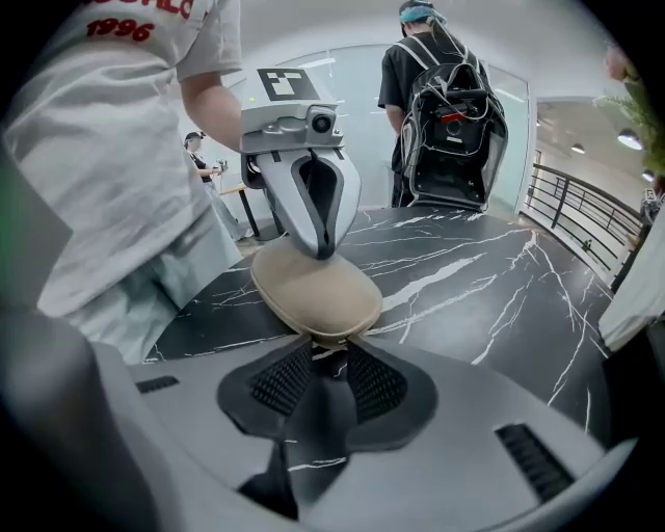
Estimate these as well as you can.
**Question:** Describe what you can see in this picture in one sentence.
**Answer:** Two grippers meet at a tan rounded item over a black table with white veins, while a person in a white T-shirt stands close by and another wearing a black backpack stands with their back turned.

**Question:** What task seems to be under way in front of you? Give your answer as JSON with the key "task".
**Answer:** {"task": "handling a tan rounded item with two grippers above a black marbled table"}

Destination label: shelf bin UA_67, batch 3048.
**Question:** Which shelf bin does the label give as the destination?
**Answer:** Shelf bin UA_67

**Question:** how far away is the spot at (318, 291) from the camera in this shot
In cm, please. Number only.
**Answer:** 12.1

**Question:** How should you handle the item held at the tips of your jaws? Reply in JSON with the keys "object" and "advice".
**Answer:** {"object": "tan rounded item", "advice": "Grip it gently but firmly by its near edge, and avoid pulling hard while the other gripper is touching it."}

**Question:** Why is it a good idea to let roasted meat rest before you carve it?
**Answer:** Resting helps the meat keep more of its juices when it is cut.

**Question:** At what distance from the camera does pixel (251, 255) appear in cm? Number only.
**Answer:** 27.6

**Question:** Pixel (393, 209) and pixel (316, 302): which is further from the camera?
**Answer:** pixel (393, 209)

